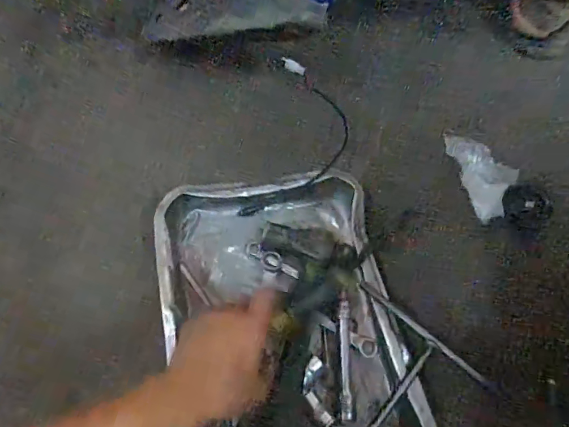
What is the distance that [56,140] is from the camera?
0.659m

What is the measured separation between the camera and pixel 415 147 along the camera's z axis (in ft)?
2.105

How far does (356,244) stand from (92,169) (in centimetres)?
43.9

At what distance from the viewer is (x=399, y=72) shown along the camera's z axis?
0.653m

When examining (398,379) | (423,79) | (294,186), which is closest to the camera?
(398,379)

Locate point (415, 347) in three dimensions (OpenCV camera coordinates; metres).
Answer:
(0.141, 0.145, 0.475)

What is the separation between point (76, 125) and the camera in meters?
0.668

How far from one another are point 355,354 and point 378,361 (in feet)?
0.085

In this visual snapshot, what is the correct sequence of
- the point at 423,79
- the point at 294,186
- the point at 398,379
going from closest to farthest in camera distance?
1. the point at 398,379
2. the point at 294,186
3. the point at 423,79

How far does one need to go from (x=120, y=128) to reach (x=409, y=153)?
1.475ft

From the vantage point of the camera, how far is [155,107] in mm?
681

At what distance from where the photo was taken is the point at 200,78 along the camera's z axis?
66.6 centimetres

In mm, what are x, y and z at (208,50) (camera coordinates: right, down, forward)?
(-115, -245, 653)

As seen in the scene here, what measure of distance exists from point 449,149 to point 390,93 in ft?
0.396

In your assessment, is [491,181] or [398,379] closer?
[398,379]

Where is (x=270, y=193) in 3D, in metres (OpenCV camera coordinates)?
(-0.018, -0.024, 0.544)

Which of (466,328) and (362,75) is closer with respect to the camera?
(466,328)

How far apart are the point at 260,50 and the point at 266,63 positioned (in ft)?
0.069

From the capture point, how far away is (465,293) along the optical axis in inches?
20.36

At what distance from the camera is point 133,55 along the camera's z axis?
670 millimetres

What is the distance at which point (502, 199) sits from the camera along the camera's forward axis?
22.64 inches

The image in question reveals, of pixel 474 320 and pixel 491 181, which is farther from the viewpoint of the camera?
pixel 491 181

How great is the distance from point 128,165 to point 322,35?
0.366 meters
